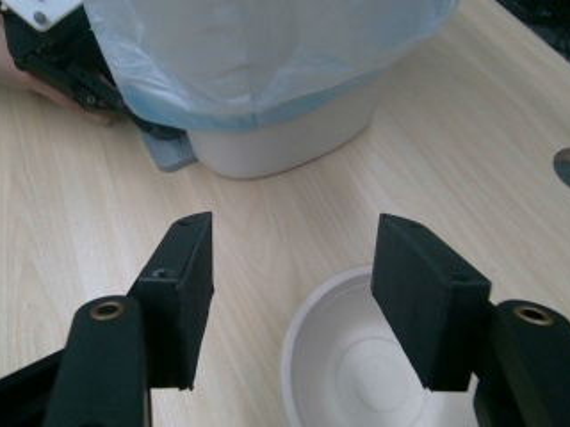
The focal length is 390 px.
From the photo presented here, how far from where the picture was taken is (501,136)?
35.9cm

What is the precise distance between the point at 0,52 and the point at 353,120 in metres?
0.280

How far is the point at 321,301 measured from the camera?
236 millimetres

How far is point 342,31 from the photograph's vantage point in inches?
7.52

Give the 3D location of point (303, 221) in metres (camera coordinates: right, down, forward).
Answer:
(0.014, 0.006, 0.308)

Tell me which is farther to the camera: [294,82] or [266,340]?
[266,340]

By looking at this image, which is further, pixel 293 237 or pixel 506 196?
pixel 506 196

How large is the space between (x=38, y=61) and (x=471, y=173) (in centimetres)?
34.8

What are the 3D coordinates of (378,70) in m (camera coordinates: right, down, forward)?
(0.054, -0.084, 0.231)

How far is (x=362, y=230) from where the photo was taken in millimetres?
307

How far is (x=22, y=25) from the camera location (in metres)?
0.253

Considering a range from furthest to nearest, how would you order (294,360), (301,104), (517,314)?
(301,104), (294,360), (517,314)

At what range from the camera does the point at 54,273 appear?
27.7 centimetres

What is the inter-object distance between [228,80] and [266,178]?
130 mm

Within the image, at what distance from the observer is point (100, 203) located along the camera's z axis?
30.7cm

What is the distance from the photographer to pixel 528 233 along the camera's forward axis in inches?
12.31

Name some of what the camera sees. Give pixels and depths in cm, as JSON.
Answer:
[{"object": "bowl", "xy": [351, 365], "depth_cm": 25.8}]

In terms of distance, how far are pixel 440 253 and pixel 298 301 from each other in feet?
0.669
